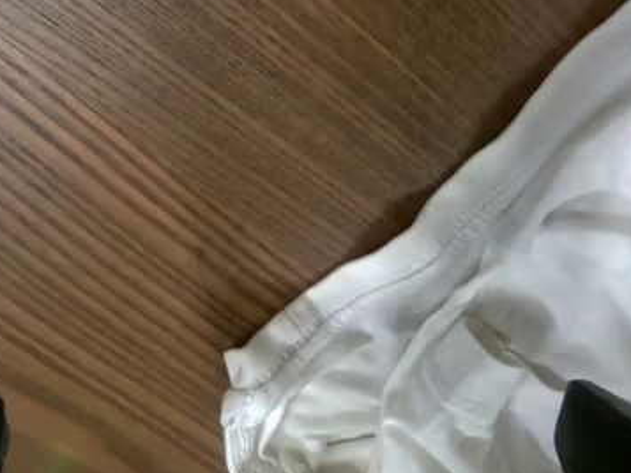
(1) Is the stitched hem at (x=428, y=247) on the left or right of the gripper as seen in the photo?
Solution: right
